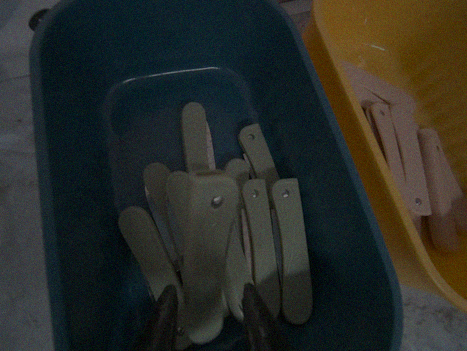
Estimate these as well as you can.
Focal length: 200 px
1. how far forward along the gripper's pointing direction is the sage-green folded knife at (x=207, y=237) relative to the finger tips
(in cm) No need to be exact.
2
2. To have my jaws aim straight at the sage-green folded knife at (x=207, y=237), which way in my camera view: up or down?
up
